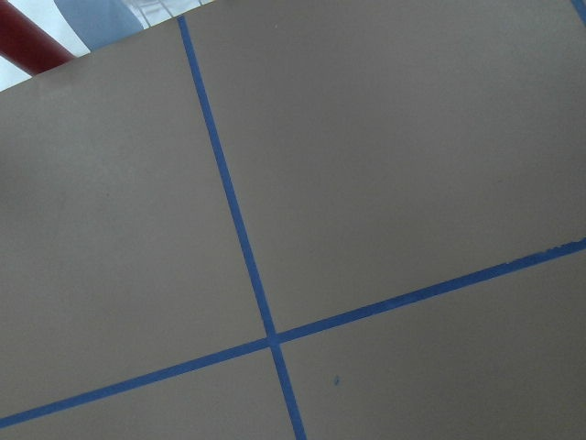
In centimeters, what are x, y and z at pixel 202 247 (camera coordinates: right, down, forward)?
(-9.3, 2.5, 43.6)

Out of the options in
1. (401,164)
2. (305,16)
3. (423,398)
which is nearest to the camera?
(423,398)

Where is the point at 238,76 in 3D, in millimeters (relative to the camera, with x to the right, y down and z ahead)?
(-60, -158, 462)

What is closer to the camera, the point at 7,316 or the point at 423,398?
the point at 423,398

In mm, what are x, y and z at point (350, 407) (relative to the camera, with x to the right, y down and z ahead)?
(51, 166, 384)

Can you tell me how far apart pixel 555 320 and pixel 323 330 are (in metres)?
0.200

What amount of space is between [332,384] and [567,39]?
393mm

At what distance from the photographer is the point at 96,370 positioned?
0.433 m

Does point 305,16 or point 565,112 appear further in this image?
point 305,16

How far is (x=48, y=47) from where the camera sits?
49.1cm

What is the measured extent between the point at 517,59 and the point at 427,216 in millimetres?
177

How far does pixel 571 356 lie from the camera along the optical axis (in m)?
0.357

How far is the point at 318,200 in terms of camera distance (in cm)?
42.2

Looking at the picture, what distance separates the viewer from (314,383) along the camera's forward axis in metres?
0.392

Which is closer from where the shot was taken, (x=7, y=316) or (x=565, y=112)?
(x=565, y=112)

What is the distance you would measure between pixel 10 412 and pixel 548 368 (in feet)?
1.717

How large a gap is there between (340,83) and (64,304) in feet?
1.222

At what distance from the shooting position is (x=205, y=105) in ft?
1.508

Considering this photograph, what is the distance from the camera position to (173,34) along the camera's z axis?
0.486 meters

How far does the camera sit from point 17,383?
44.7 cm

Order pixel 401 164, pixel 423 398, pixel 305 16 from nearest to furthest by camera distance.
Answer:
1. pixel 423 398
2. pixel 401 164
3. pixel 305 16

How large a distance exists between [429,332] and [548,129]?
216 mm

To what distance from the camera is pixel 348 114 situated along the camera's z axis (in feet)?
1.415
